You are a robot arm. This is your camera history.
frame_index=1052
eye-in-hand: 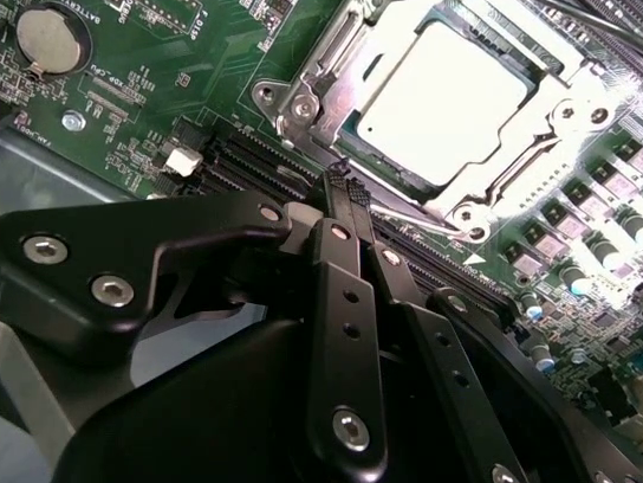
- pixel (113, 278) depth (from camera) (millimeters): 73
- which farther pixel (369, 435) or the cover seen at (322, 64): cover seen at (322, 64)
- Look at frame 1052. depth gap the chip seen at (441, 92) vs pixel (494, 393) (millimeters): 42
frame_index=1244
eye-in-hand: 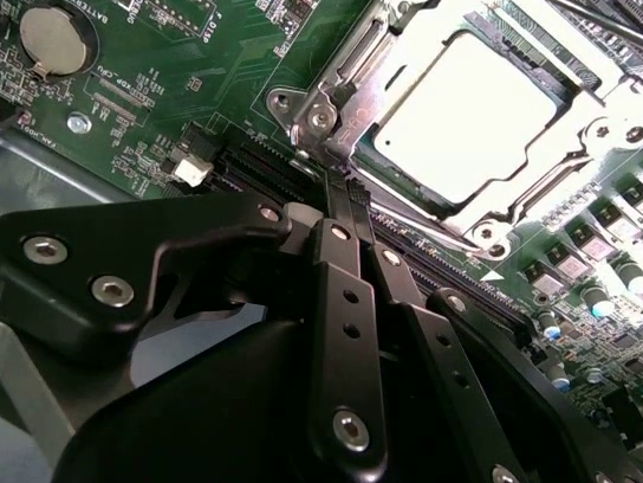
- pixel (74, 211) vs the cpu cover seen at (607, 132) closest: pixel (74, 211)
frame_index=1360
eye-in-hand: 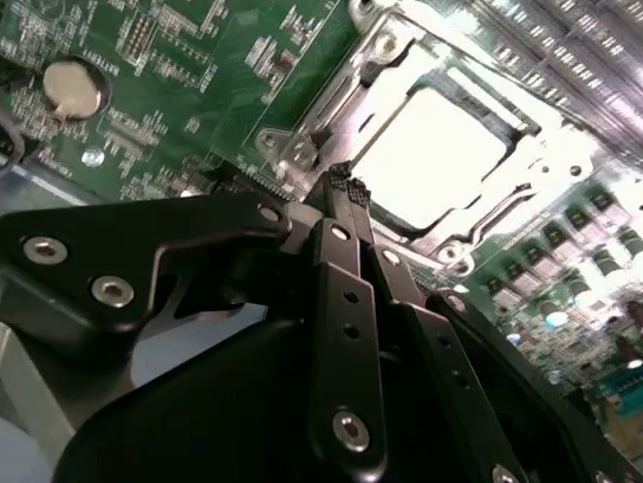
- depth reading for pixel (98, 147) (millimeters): 174
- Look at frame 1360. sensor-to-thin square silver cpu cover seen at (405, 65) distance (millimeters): 143
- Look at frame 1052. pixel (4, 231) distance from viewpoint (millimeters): 70
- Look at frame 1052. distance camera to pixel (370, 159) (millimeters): 164
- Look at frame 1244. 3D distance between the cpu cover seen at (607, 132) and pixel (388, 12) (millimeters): 75
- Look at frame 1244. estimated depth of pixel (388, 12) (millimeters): 124
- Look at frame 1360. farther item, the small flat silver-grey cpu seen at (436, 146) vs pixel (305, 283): small flat silver-grey cpu seen at (436, 146)
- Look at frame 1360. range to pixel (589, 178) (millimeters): 170
